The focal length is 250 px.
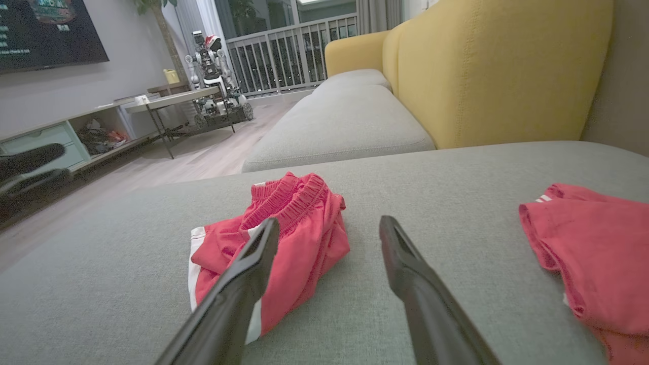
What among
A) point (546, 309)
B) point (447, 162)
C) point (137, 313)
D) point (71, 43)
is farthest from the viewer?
point (71, 43)

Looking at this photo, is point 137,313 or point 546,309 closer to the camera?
point 546,309

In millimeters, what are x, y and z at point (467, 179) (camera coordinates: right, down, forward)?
(201, -34, 351)

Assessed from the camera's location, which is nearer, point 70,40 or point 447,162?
point 447,162

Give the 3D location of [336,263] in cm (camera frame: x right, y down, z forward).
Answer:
(1.2, 6.2, 25.5)

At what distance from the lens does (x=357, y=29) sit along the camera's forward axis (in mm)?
3341

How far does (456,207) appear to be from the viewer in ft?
0.982

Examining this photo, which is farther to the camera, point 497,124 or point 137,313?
point 497,124

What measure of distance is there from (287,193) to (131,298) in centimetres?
20.6

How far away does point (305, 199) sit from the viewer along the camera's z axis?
22.7cm

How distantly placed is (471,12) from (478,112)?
0.203 m

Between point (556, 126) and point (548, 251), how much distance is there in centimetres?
53.1

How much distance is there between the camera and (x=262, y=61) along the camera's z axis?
12.706ft

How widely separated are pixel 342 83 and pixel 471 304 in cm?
178.1

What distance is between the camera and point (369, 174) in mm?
409

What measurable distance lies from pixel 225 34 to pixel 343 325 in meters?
4.723

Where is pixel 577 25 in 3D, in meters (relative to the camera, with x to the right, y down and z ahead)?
(0.490, -0.346, 0.451)

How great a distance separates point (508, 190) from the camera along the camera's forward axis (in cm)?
31.5

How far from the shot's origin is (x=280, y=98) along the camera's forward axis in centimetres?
394.9

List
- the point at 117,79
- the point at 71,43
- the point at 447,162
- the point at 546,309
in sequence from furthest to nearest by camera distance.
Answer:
the point at 117,79 → the point at 71,43 → the point at 447,162 → the point at 546,309

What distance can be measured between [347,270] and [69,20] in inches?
131.28

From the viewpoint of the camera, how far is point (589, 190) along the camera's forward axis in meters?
0.256

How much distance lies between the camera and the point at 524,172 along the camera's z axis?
350 millimetres
